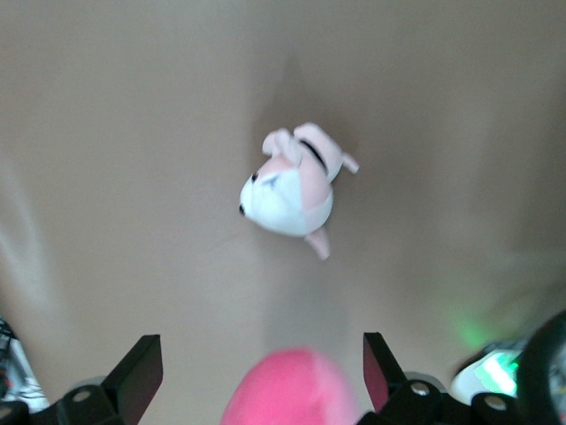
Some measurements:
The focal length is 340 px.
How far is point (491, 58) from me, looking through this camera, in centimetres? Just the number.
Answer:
49.1
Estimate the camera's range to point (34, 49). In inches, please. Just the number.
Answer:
17.3
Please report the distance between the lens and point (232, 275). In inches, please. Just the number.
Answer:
24.8
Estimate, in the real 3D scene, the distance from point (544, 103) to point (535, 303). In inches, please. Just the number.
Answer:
16.9
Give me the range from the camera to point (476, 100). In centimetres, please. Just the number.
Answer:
51.7
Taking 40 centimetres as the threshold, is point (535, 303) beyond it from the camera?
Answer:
yep
